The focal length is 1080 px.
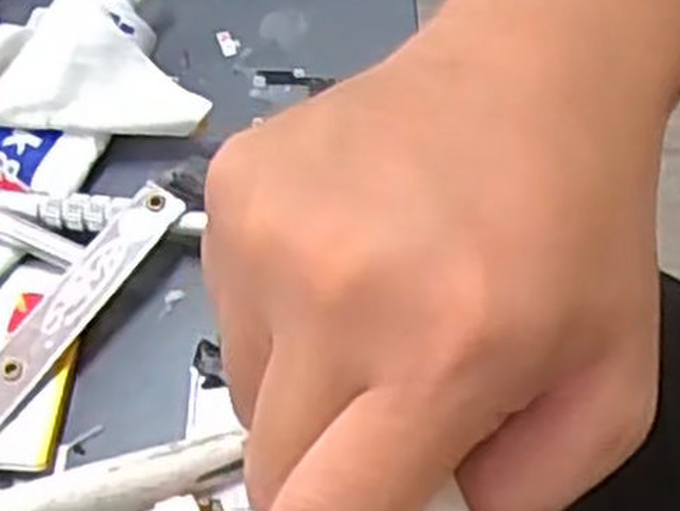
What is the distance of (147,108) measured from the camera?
325 millimetres

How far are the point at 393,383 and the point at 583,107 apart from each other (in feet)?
0.25

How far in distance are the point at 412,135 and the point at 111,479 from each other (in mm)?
113

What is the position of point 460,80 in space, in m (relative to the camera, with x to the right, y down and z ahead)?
(0.026, -0.038, 0.233)

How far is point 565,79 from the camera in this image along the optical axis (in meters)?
0.23

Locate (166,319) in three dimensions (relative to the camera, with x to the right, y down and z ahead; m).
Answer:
(-0.049, 0.018, 0.303)

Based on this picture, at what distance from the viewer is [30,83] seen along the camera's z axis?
33.1 centimetres

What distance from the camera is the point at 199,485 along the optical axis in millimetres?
271

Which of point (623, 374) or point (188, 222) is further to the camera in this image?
point (188, 222)

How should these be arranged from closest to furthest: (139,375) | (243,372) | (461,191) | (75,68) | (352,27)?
1. (461,191)
2. (243,372)
3. (139,375)
4. (75,68)
5. (352,27)

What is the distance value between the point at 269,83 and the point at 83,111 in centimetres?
6.1

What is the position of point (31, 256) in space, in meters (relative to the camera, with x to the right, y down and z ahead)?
(-0.089, 0.000, 0.308)

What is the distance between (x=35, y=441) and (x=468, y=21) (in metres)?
0.15

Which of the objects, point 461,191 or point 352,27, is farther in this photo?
point 352,27

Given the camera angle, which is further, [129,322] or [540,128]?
[129,322]

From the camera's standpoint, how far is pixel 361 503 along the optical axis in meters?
0.20

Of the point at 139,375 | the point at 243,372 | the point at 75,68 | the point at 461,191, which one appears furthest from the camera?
the point at 75,68

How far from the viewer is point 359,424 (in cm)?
20.4

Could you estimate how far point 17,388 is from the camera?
281 mm

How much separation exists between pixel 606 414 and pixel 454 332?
4.9 centimetres

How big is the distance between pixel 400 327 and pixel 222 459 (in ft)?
0.29

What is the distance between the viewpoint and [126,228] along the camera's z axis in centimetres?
30.1

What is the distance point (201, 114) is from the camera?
32.4 centimetres
